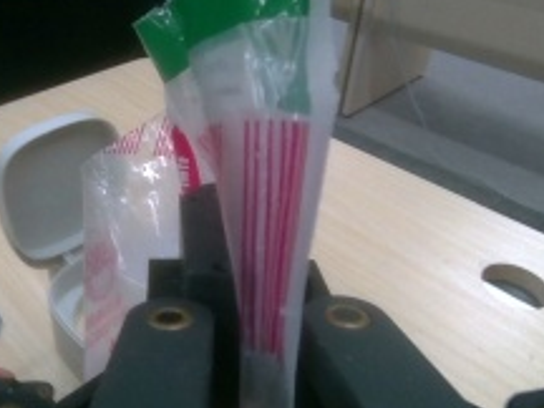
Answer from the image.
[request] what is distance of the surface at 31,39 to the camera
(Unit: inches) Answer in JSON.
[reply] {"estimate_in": 40.9}
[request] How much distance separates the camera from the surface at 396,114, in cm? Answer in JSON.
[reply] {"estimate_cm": 207.6}
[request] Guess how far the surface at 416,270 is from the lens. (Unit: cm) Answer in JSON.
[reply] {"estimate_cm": 47.4}
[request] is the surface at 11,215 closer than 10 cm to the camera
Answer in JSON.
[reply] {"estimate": false}
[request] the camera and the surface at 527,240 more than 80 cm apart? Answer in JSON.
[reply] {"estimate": false}
